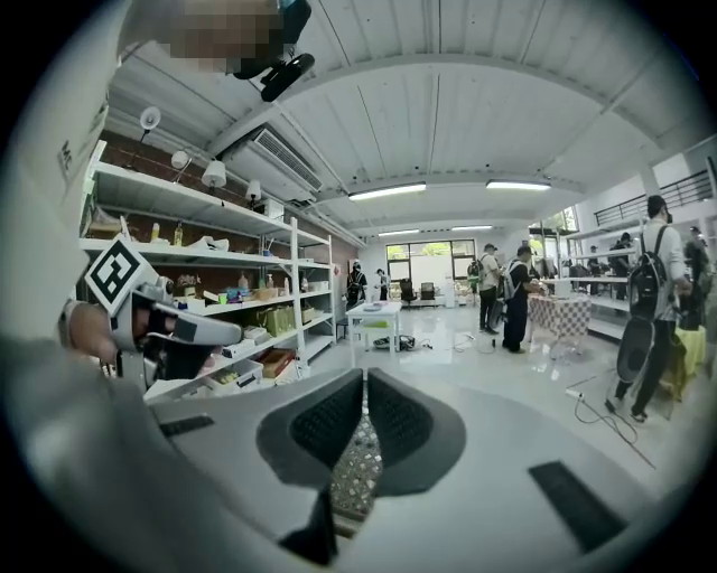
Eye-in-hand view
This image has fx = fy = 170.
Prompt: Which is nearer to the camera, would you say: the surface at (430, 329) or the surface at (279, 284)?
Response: surface at (279, 284)

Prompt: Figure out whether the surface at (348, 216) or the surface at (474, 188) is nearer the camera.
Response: surface at (474, 188)

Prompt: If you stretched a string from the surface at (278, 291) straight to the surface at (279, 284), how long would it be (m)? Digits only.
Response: 0.75

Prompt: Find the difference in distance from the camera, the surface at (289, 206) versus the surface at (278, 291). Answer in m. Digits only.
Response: 0.87

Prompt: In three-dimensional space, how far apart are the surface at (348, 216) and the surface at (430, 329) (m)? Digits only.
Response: 3.47

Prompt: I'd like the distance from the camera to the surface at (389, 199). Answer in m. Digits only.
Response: 3.46

